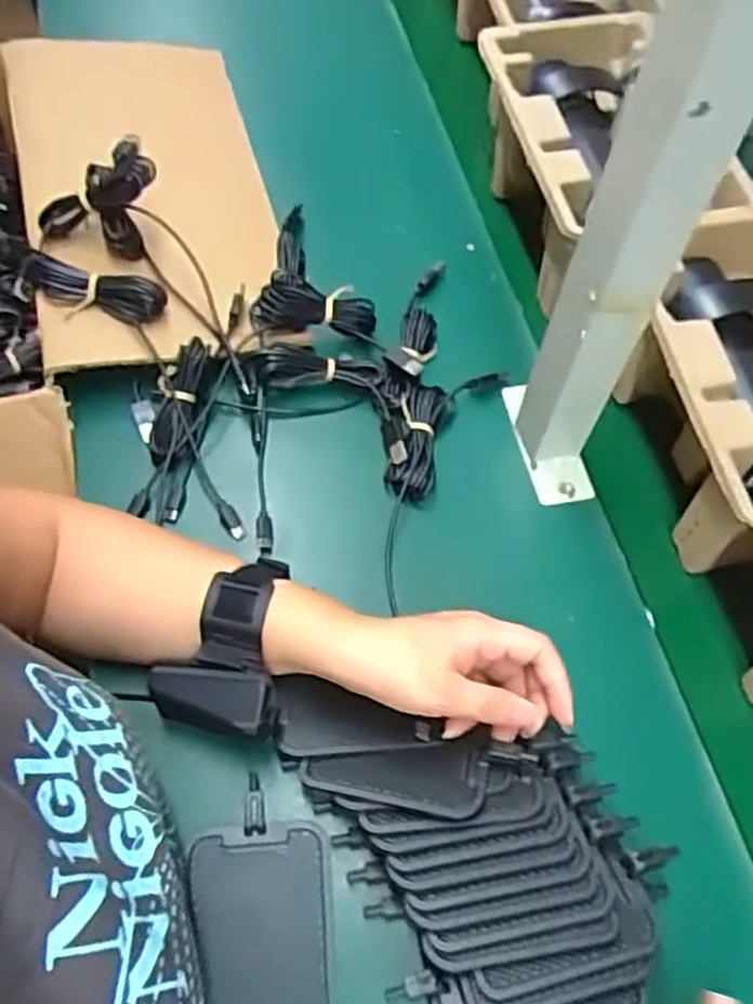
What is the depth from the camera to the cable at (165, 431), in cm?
55.8
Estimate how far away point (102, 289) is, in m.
0.559
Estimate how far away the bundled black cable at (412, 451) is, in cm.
56.6
